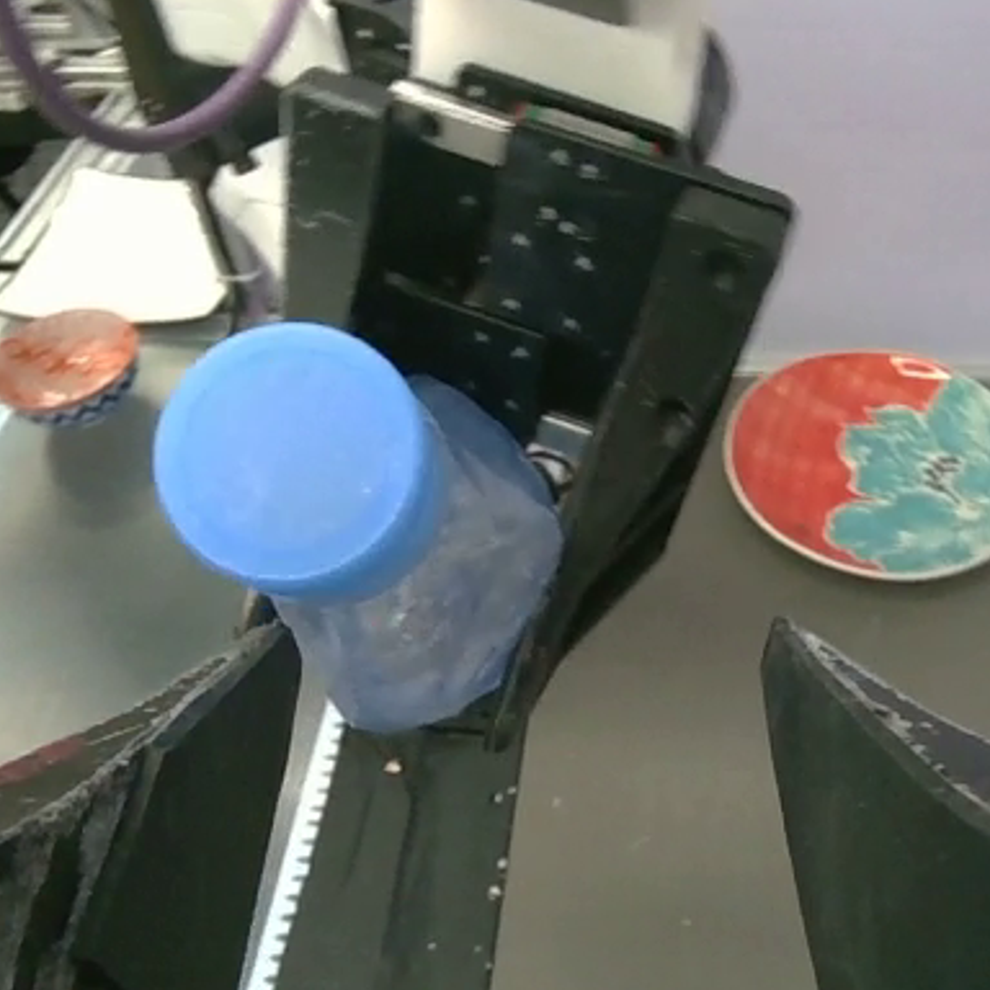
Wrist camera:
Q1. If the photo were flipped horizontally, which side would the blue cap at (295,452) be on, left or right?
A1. right

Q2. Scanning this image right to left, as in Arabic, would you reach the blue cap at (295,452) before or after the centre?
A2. after

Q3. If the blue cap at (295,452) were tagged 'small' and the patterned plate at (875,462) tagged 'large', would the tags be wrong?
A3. no

